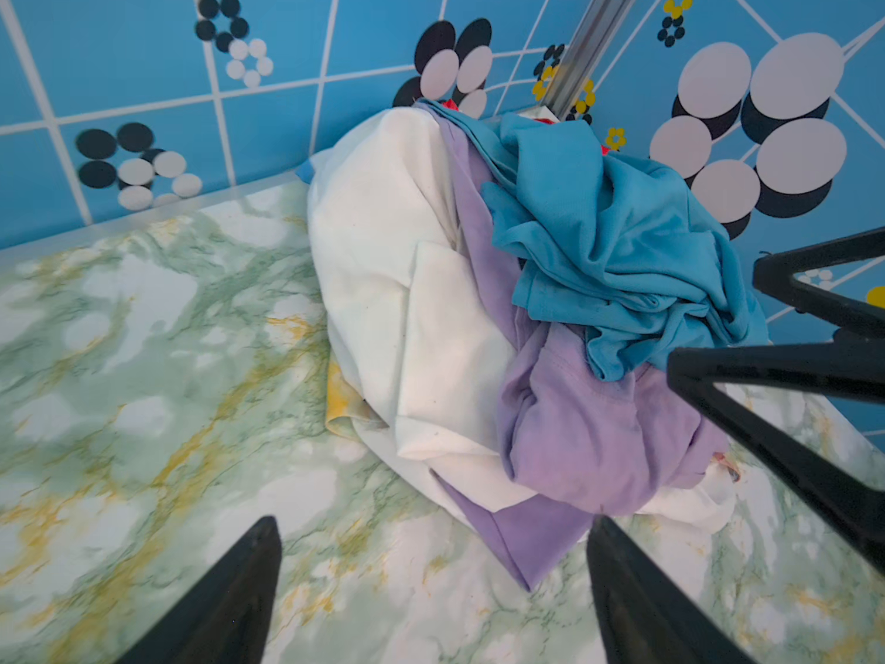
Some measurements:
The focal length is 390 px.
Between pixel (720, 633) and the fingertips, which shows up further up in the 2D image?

the fingertips

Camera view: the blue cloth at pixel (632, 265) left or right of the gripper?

right

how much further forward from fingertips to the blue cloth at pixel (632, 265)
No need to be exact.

18 centimeters

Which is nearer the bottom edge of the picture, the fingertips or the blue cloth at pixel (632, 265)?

the fingertips

